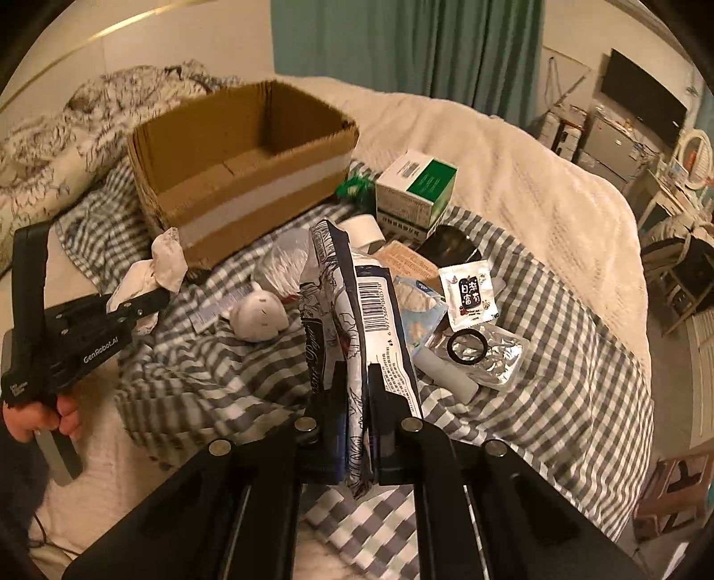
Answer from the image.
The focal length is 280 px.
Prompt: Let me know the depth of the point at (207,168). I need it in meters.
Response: 0.402 m.

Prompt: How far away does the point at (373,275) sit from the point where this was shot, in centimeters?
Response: 13.3 cm.

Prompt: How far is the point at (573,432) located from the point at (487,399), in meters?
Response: 0.102 m.

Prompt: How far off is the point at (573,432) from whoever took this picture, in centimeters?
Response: 17.3 cm.

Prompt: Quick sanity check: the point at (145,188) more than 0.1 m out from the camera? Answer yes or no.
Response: Yes.

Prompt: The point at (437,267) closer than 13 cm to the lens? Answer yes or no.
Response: No.

